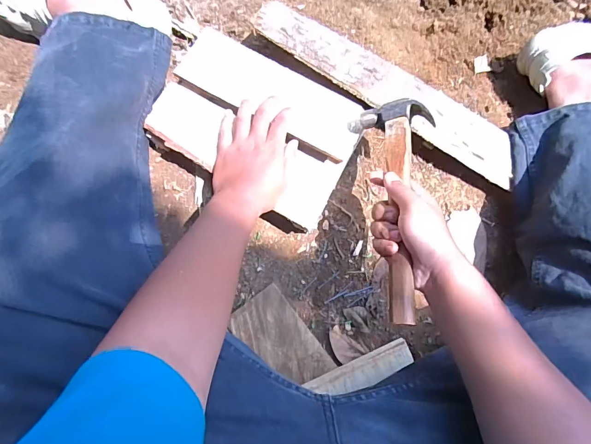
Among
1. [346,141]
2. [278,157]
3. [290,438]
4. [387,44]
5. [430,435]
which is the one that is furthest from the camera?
[387,44]

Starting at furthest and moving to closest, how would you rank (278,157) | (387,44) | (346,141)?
(387,44) → (346,141) → (278,157)

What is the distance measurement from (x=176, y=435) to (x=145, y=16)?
57.9 centimetres

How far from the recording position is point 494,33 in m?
0.66

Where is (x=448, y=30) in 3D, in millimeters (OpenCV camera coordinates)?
(271, -339, 656)

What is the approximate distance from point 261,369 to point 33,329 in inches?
7.93

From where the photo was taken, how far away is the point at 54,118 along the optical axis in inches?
15.65

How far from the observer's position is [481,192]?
0.57 m

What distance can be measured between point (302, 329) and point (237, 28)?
0.52 metres

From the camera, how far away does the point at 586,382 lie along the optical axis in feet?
1.19

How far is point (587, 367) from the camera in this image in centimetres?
36.4

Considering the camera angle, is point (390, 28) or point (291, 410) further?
point (390, 28)

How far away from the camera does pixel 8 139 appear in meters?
0.39

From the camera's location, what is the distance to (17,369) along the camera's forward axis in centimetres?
29.0

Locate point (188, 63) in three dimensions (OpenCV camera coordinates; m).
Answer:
(-0.156, -0.231, 0.538)

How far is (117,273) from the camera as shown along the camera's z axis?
0.36 meters

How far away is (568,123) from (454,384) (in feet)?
1.30

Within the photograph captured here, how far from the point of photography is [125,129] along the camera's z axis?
0.45 metres

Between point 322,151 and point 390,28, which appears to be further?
point 390,28

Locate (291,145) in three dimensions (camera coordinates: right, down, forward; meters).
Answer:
(-0.005, -0.103, 0.499)

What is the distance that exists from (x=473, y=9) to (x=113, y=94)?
615mm

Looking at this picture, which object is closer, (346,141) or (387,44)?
(346,141)

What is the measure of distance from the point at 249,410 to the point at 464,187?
1.486 feet
